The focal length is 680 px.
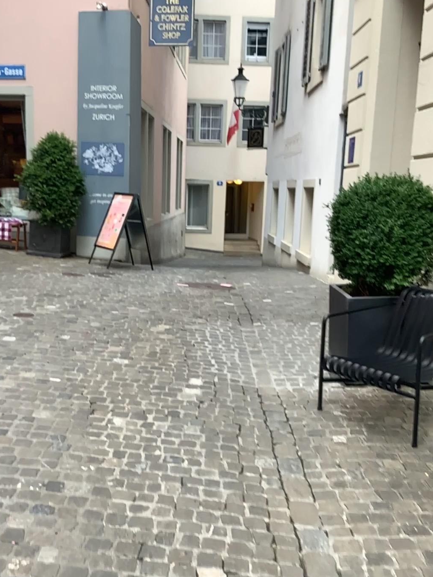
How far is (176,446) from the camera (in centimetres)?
355

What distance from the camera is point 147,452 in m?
3.43

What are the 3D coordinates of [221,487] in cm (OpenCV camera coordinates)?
(2, 93, 315)

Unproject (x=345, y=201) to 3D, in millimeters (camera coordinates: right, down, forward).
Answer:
(868, -587, 4680)

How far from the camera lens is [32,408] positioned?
3804 mm

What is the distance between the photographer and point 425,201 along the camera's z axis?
4.47 meters

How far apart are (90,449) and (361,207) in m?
2.40

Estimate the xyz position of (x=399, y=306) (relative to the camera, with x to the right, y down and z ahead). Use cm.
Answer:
(123, 12, 464)

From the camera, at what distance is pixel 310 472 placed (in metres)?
3.38

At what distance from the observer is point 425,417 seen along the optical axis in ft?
13.2

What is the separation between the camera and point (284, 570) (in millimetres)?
2545

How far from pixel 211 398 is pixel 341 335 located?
99 centimetres

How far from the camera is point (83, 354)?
4.89m

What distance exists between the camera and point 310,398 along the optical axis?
4.45 metres
